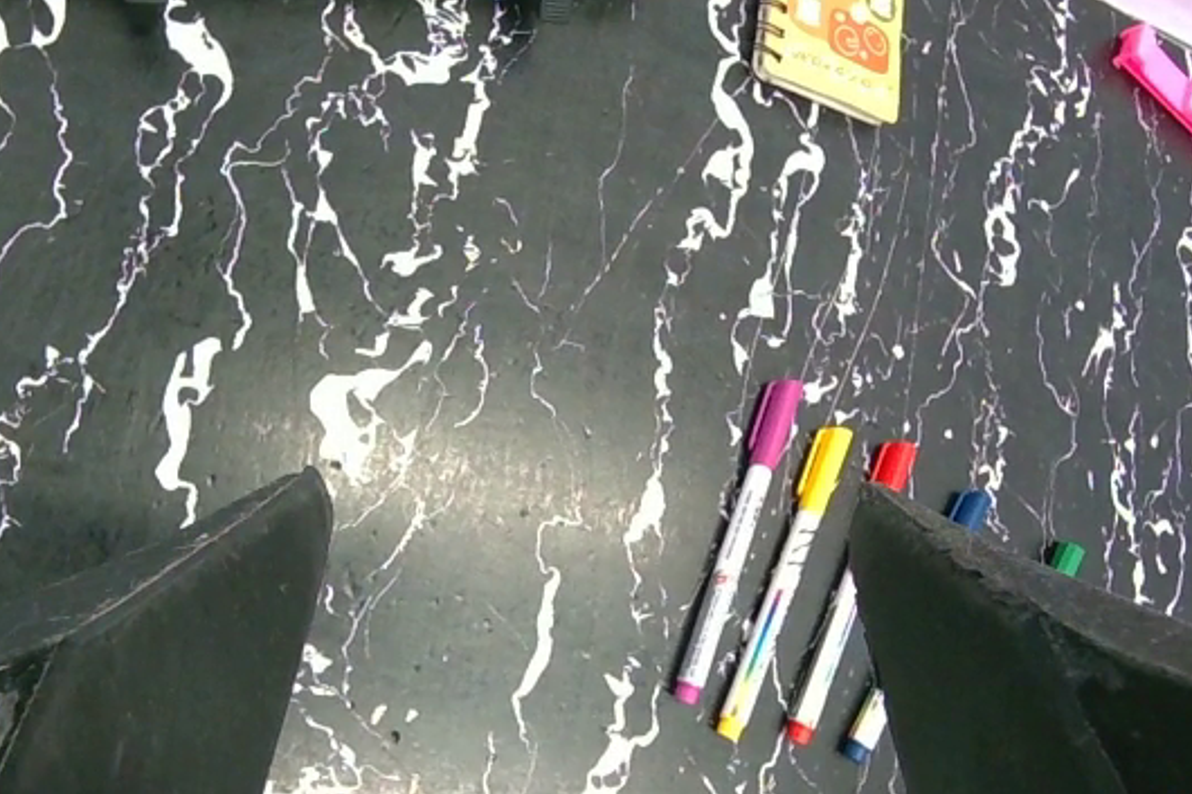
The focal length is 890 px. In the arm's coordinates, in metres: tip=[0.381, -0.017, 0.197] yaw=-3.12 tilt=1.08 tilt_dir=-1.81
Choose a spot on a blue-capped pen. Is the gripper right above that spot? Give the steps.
Blue-capped pen: at (972, 504)
Going straight down, the gripper lands at: (369, 506)
Gap right in the image ≈ 0.280 m
Gap up in the image ≈ 0.002 m
Image right, in the arm's axes = (cos(yaw), sin(yaw)) = (cos(-3.12), sin(-3.12)) = (-1.000, -0.022)
Image up, in the arm's axes = (-sin(yaw), cos(yaw)) = (0.022, -1.000)
Move = gap right * image right + gap up * image up = 0.280 * (-1.000, -0.022) + 0.002 * (0.022, -1.000) = (-0.280, -0.008) m
New position = tip + move = (0.381, -0.017) + (-0.280, -0.008) = (0.101, -0.025) m
Distance to move = sqrt((-0.280)^2 + (-0.008)^2) = 0.280 m
Lined up (within 0.02 m)? 0.280 >= 0.02, so no
